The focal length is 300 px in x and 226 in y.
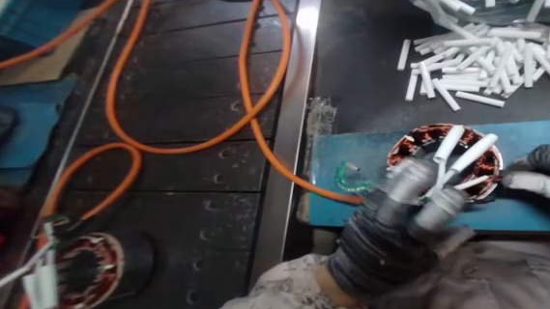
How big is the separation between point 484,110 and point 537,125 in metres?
0.065

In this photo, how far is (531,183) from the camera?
8.04 inches

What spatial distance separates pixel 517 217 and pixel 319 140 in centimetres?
27.7

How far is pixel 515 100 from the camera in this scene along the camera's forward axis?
0.927 feet

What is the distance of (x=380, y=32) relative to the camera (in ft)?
1.370

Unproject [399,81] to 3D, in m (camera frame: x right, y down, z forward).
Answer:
(0.158, -0.130, 0.376)

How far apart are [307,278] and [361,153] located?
0.190 metres

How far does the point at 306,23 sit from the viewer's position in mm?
515

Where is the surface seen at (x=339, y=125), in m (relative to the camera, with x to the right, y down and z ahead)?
(0.084, -0.052, 0.413)

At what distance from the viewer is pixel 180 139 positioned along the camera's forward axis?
59.7 centimetres

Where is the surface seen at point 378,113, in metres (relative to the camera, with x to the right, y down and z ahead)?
(0.130, -0.073, 0.384)

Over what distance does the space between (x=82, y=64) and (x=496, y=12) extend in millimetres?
811

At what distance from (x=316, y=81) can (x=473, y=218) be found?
1.110 ft

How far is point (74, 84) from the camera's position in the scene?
0.800 m

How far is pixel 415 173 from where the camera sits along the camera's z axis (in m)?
0.200

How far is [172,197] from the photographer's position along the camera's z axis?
558mm

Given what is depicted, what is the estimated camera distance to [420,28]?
37.9 cm
